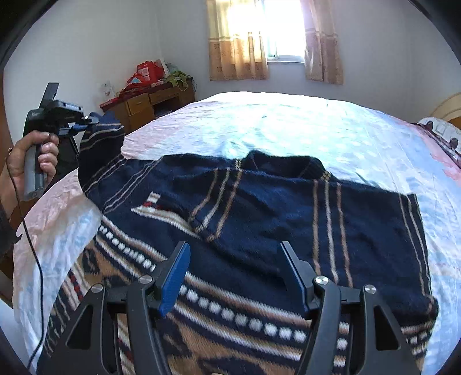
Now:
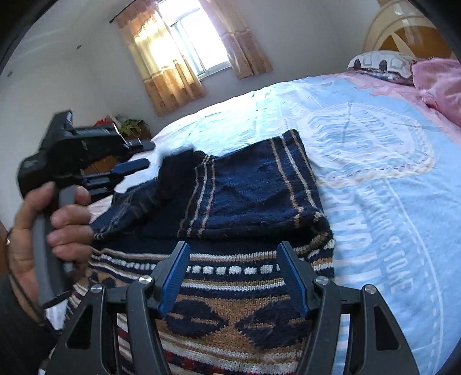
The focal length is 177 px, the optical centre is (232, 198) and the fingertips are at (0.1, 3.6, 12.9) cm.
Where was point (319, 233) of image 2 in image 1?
[431, 320]
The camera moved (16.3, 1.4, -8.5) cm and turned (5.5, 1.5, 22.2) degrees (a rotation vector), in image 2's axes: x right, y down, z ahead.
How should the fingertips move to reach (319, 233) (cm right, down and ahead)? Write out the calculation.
In image 1: (431, 320)
Lens distortion: too large to triangulate
Depth by eye ≈ 13.2 cm
Right of the camera ≈ 7.2 cm
Down from the camera ≈ 2.9 cm
From the fingertips = (right, down, depth) - fingertips = (7.2, 2.9, 13.2) - (0.1, 3.6, 12.9) = (7.1, -0.7, 0.3) cm
Between the fingers? no
